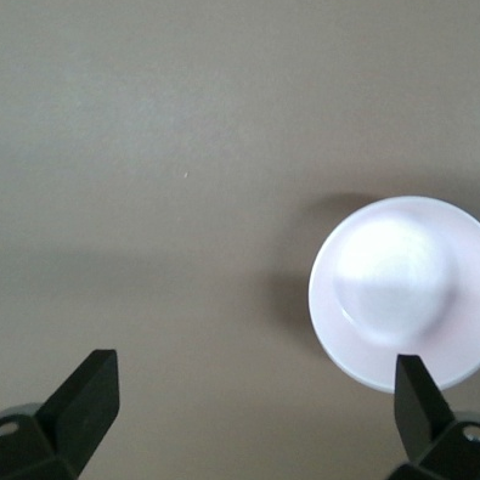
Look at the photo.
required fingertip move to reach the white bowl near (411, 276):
9.3 cm right, 0.0 cm up, 15.1 cm forward.
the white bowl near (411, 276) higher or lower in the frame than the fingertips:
Higher.
